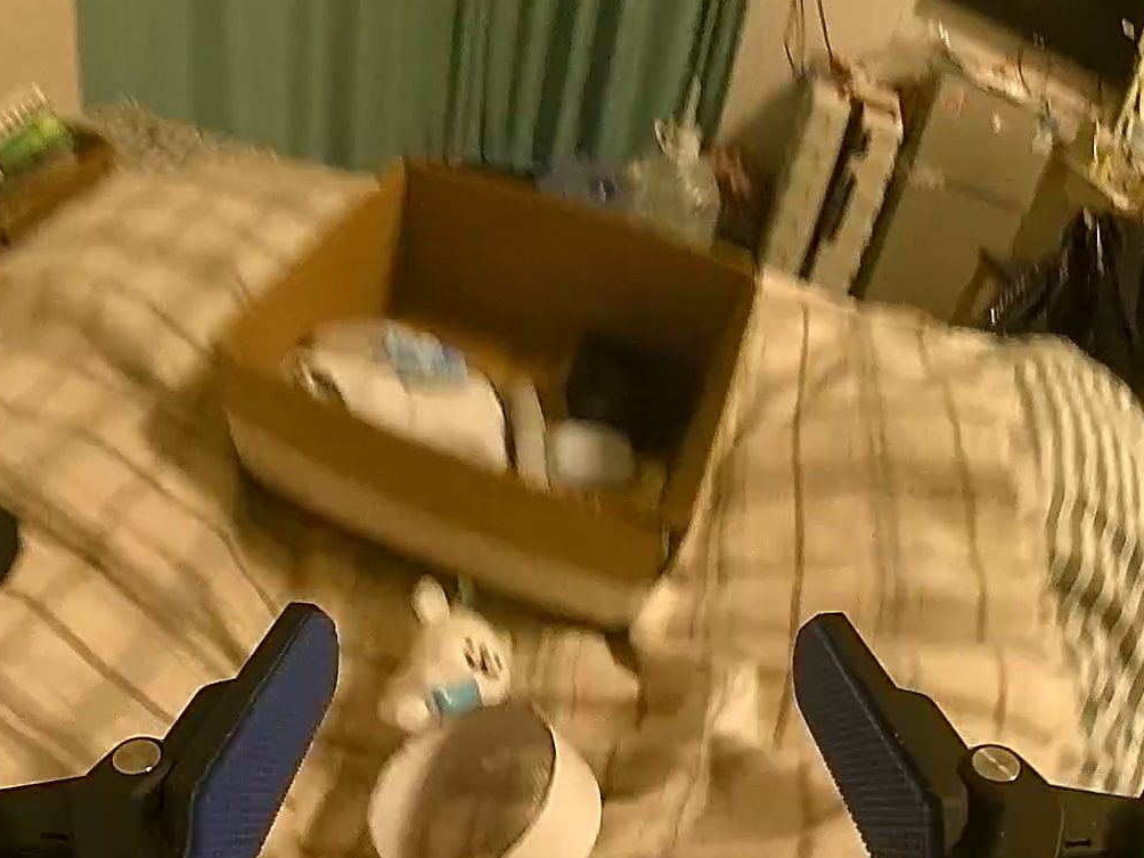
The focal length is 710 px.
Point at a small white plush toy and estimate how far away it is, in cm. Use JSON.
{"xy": [457, 668], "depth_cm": 26.2}
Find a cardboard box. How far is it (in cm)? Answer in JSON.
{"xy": [483, 261], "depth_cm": 41.3}
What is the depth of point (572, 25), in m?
1.967
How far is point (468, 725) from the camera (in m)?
0.245
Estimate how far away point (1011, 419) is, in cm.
34.9
